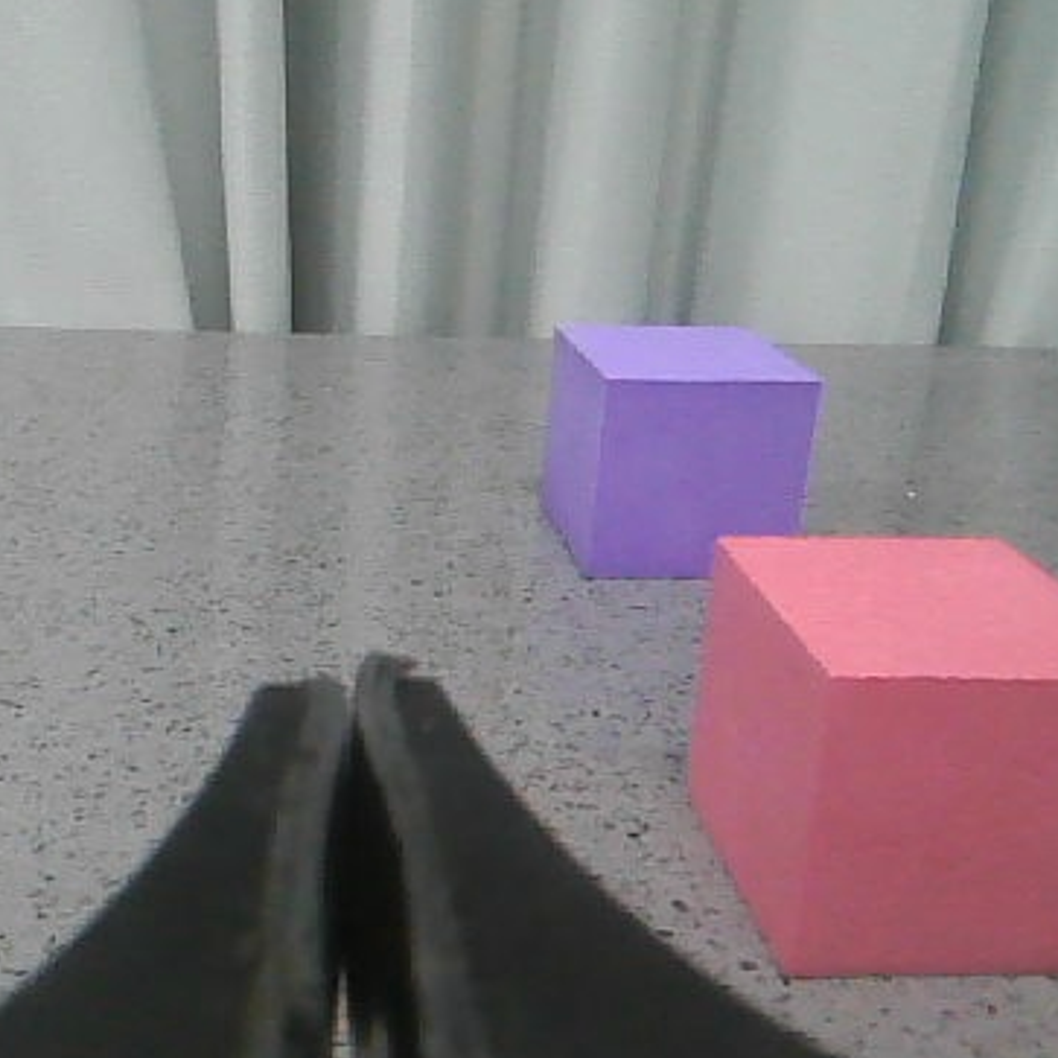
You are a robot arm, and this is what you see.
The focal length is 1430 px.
Prompt: If this image loads line by line from the top down, which of the purple cube @ (680, 426) or the pink-red cube @ (934, 738) appears on screen first?
Options: the pink-red cube | the purple cube
Response: the purple cube

Prompt: If this photo were turned upside down, which would then appear lower in it: the pink-red cube @ (934, 738) or the purple cube @ (680, 426)?
Options: the pink-red cube | the purple cube
Response: the purple cube

Prompt: Which side of the photo is the pink-red cube @ (934, 738) on, left or right?
Options: left | right
Response: right

Prompt: Moving the purple cube @ (680, 426) and the pink-red cube @ (934, 738) only sideways so that one eclipses the other as seen from the camera, which does the eclipsing, the pink-red cube @ (934, 738) or the purple cube @ (680, 426)?
Options: the pink-red cube | the purple cube
Response: the pink-red cube

